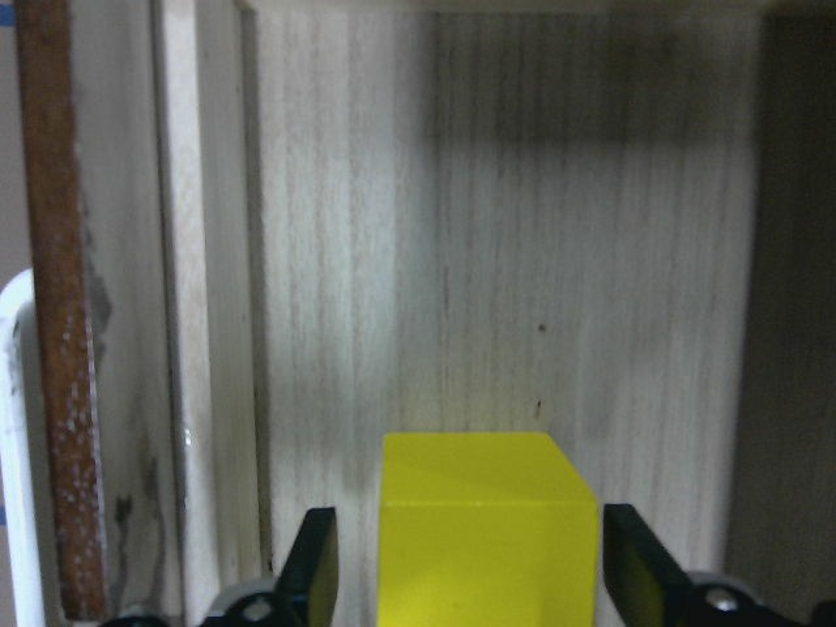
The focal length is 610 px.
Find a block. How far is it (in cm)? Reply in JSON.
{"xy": [489, 515], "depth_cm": 13.3}
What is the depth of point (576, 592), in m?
0.135
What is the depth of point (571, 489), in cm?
14.2
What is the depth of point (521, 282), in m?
0.177
